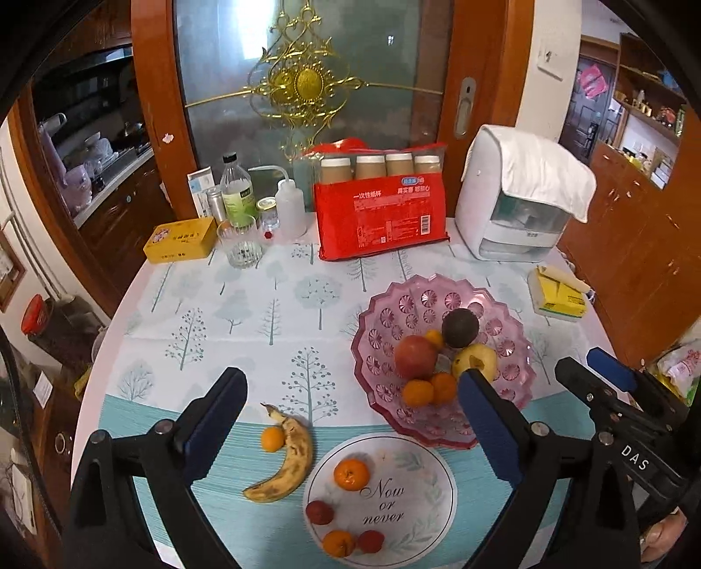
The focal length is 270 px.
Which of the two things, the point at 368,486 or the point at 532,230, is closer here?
the point at 368,486

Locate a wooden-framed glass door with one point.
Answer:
(307, 87)

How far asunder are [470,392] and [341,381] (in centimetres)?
31.0

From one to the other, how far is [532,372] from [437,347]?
15.7 centimetres

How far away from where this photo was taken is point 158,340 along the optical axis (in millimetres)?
412

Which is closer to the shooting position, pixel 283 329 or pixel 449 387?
pixel 449 387

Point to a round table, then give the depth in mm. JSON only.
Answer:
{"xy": [272, 306], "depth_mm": 474}

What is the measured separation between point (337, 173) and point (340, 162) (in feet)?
0.07

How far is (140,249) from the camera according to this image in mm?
1267

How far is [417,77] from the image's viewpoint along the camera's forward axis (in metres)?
0.44

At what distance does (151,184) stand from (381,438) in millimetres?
1865

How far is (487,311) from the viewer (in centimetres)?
41.2

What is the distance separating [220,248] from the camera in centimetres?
57.5

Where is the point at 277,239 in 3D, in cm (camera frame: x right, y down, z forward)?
(-16.3, -13.1, 59.4)

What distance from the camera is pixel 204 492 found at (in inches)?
10.30

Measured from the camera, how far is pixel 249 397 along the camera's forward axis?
14.33 inches

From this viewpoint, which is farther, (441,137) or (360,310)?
(441,137)

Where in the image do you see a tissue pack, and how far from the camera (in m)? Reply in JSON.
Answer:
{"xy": [559, 295], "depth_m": 0.434}

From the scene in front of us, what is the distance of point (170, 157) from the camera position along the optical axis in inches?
20.24

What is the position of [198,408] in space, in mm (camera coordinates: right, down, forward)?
(-53, 39, 78)

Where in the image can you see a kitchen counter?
(114, 175)
